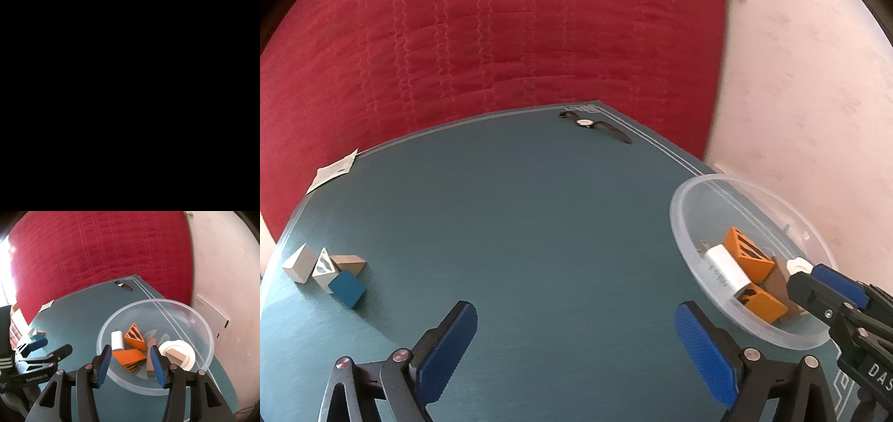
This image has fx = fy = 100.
depth reading for the white rectangular charger-like block seen at 117,340:
181 mm
the white round lid seen at 190,359 distance from the white rectangular charger-like block seen at 117,340:
132 mm
measured distance the tan wooden block seen at 176,355 to the spot at 193,285:
863 mm
the tan wooden bar seen at 150,366 ↔ the spot at 137,296 distance:
283 mm
range to the white round lid seen at 190,359:
132 mm
less depth (the tan wooden bar seen at 150,366 vs the spot at 119,251):
the tan wooden bar seen at 150,366
